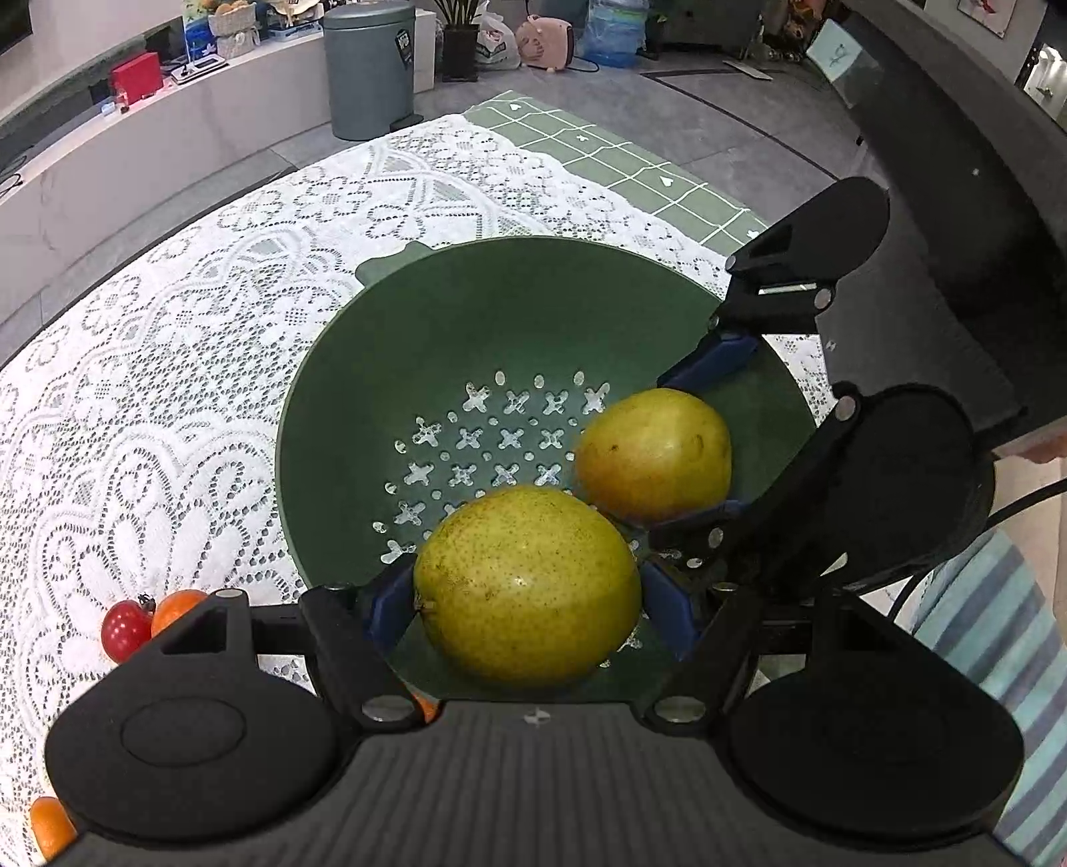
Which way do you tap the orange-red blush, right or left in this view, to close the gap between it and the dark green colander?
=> left
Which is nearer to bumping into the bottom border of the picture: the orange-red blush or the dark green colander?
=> the orange-red blush
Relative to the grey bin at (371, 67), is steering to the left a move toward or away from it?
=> toward
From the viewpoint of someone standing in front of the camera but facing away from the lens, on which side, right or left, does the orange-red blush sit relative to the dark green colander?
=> right
